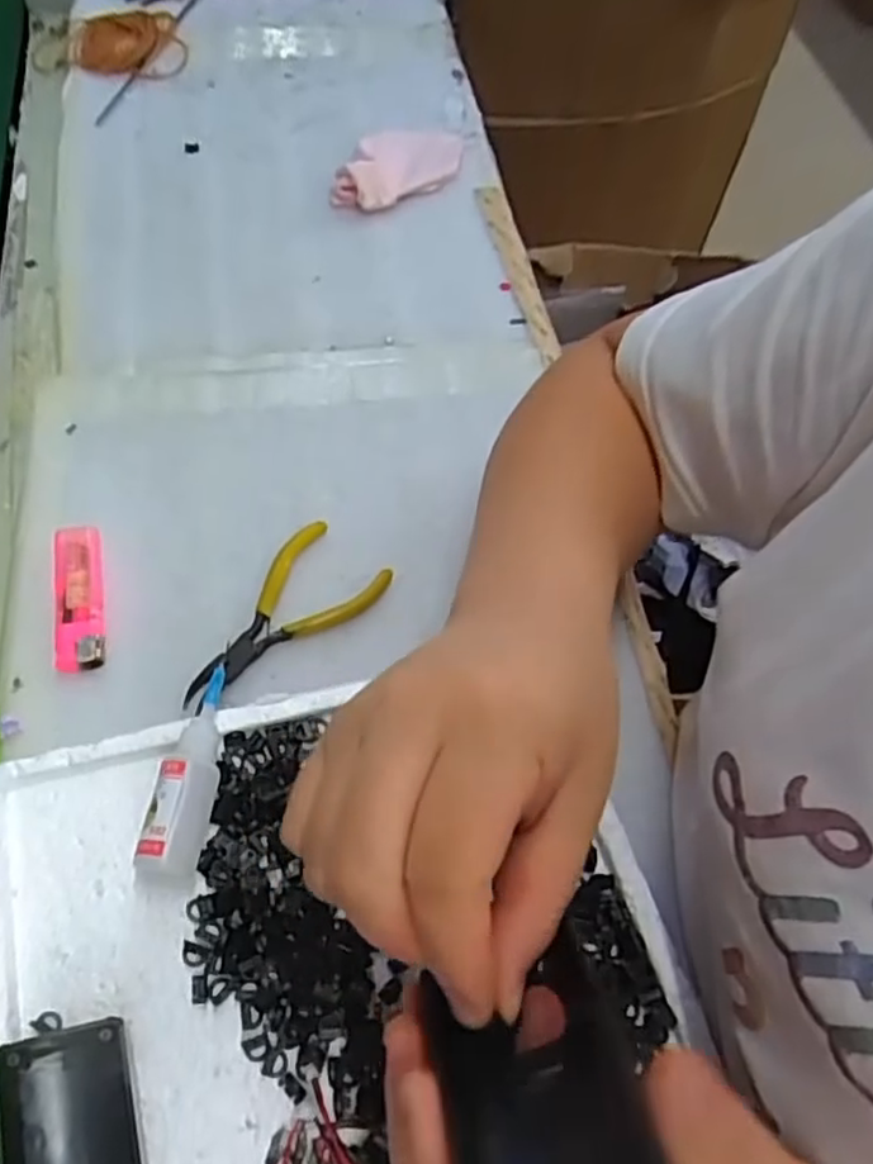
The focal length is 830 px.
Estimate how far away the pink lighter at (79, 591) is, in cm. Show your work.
Edge pixels: (78, 527), (80, 672)
Actual span ≈ 7.1 cm
Apparent span = √((80 − 78)² + (672 − 527)²) = 145 px
Depth = focal length × actual span ÷ apparent span = 830 × 7.1 ÷ 145 = 40.6 cm
